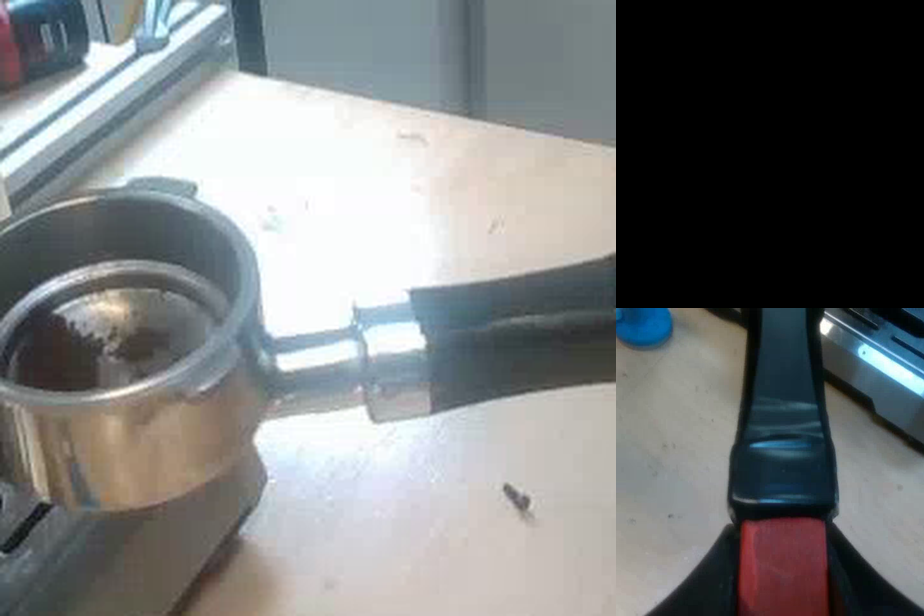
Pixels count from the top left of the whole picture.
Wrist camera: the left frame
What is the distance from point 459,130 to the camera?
0.752m

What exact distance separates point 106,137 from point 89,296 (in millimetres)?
438

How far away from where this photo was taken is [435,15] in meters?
1.423

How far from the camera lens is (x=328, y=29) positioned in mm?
1484

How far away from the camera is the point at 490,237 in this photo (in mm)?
668

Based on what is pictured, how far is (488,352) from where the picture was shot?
0.294 metres

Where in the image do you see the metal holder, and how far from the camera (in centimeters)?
(98,349), 31.2 centimeters

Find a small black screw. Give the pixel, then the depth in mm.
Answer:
[519, 499], 526 mm

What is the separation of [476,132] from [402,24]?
0.727 m

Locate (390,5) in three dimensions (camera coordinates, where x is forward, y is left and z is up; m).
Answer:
(1.440, -0.082, 0.302)

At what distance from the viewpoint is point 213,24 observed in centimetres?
81.9

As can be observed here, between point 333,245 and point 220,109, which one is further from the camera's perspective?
point 220,109

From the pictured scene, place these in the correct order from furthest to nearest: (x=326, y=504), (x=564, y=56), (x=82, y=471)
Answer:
(x=564, y=56), (x=326, y=504), (x=82, y=471)

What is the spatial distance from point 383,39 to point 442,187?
31.01 inches

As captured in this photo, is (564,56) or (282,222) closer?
(282,222)

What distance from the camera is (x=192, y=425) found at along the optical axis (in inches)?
11.03

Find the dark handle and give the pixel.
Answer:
(588, 321)

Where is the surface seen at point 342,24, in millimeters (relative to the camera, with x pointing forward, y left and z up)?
(1473, -35, 289)

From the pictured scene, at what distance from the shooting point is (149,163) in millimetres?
745

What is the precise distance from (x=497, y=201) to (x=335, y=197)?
0.261 ft
